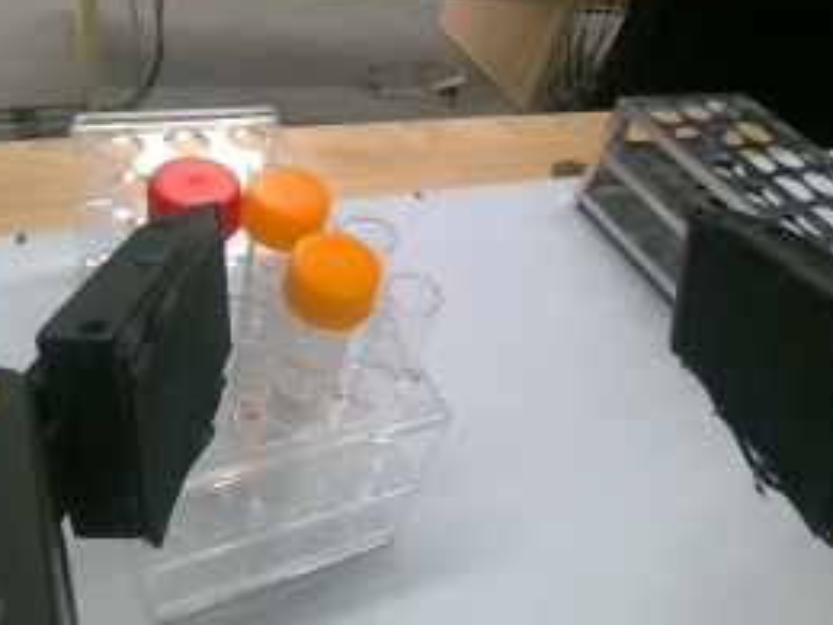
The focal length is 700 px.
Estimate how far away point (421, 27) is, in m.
2.336
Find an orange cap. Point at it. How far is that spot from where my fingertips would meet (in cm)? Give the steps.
Where the fingertips would meet: pixel (439, 286), depth ≈ 11.4 cm
Orange cap: pixel (331, 280), depth ≈ 14.7 cm
Forward = object depth − fingertip depth = 14.7 − 11.4 = 3.3 cm
Right of the fingertips ≈ -2.0 cm
Down from the fingertips ≈ 0.1 cm
Total distance = √(forward² + right² + down²) = √(3.3² + (-2.0)² + 0.1²) = 3.9 cm
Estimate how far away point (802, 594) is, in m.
0.252
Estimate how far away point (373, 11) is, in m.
2.363
